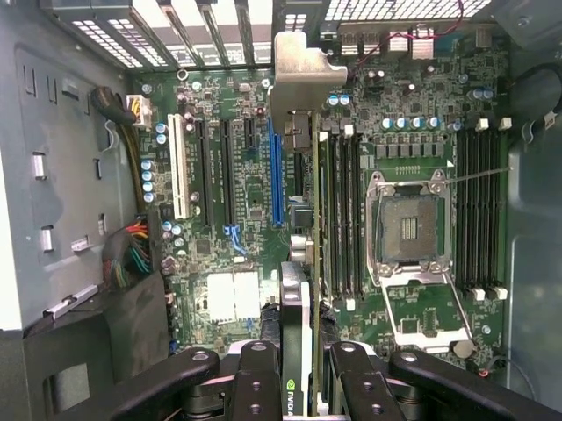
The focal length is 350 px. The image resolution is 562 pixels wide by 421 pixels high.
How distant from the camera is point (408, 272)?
30.5 centimetres

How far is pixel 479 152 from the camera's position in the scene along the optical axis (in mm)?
300

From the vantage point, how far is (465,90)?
29.8 cm

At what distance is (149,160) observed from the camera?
0.291 metres

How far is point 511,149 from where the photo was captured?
30.2 centimetres

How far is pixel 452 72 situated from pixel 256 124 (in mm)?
176

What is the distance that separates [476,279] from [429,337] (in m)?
0.082

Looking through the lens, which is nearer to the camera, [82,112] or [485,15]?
[82,112]

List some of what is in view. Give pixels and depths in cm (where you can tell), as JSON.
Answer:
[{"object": "motherboard", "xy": [255, 189], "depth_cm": 30.1}, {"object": "processor socket", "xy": [408, 228], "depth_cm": 30.7}, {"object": "graphics card", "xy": [297, 303]}, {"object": "memory sticks", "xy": [338, 210], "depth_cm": 30.3}]

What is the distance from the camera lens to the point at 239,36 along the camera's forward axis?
23.1cm

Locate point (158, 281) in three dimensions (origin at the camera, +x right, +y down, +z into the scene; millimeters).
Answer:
(-97, 53, 275)

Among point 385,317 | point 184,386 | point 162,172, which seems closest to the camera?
point 184,386

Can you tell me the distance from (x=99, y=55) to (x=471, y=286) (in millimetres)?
354

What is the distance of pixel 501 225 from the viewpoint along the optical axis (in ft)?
1.017

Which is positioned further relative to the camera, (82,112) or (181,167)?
(181,167)

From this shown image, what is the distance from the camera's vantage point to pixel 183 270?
306mm

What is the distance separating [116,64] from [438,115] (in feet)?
0.880

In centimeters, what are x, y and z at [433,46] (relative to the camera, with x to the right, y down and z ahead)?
(12.8, -14.1, 28.7)
